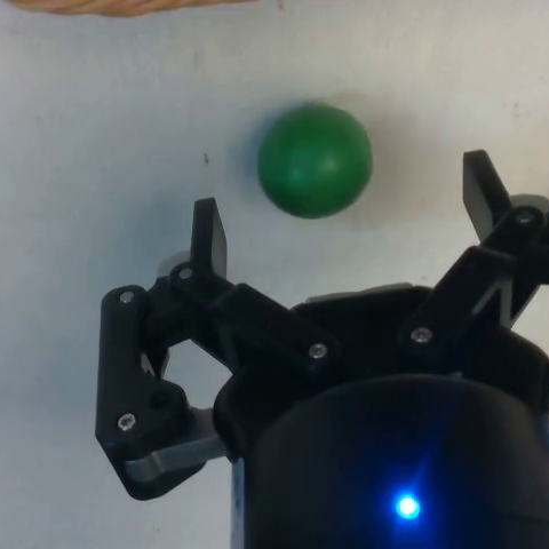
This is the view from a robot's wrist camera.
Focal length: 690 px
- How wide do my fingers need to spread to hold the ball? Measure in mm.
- 43mm
